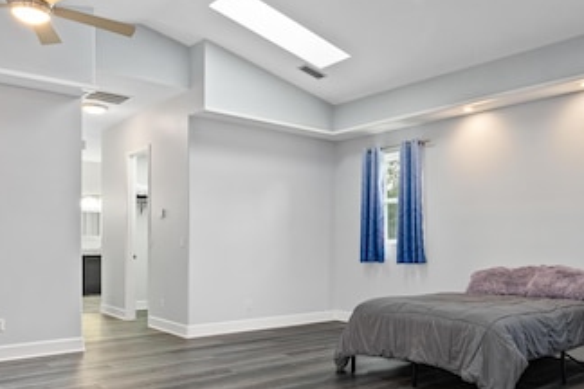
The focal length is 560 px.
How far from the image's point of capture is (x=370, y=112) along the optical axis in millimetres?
7042

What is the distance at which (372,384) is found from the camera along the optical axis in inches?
169

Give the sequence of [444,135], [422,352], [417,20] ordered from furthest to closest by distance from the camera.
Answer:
[444,135], [417,20], [422,352]

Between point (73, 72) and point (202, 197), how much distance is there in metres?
1.96

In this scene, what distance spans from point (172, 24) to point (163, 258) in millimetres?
2852

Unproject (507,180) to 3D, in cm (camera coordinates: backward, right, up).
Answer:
(-579, 231, 14)

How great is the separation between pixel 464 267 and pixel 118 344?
12.8ft

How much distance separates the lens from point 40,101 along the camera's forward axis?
588 cm

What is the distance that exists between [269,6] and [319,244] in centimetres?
339

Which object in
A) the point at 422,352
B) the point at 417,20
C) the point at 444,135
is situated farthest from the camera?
the point at 444,135

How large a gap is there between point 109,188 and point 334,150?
3517 mm

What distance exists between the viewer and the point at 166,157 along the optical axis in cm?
731

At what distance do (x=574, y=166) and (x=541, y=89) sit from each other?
31.9 inches

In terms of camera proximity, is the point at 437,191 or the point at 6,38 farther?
the point at 437,191

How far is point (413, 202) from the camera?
22.0 feet

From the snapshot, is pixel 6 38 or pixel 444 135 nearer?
pixel 6 38

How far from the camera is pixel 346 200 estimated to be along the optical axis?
7849mm

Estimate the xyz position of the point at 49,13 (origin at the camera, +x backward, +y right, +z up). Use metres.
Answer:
(-3.82, -1.51, 1.13)

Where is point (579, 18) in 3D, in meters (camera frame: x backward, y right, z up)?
(-4.65, 2.47, 1.50)

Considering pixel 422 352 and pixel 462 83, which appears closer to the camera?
pixel 422 352

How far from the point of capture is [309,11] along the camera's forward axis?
5.60 metres

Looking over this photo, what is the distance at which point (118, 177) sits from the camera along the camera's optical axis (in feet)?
28.5

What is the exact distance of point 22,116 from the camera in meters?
5.77
